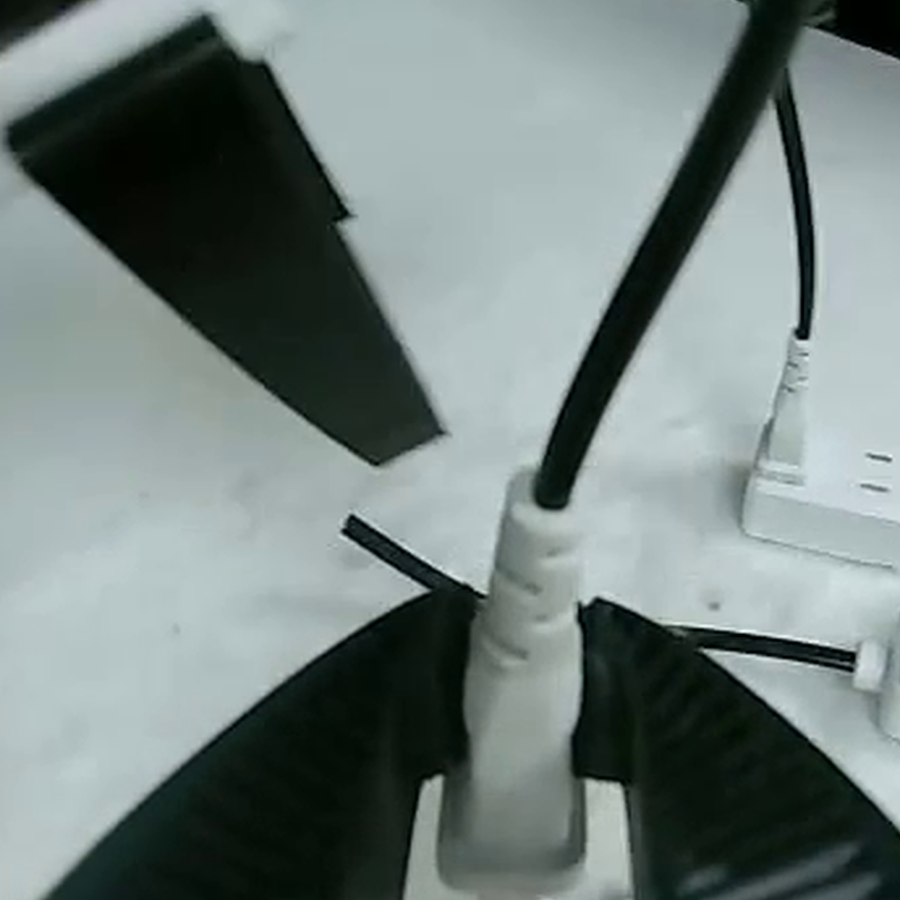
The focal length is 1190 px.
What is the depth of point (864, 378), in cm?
37.1
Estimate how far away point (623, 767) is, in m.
0.12
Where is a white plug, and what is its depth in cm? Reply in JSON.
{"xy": [514, 809], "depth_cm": 12.6}
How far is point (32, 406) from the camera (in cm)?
35.9
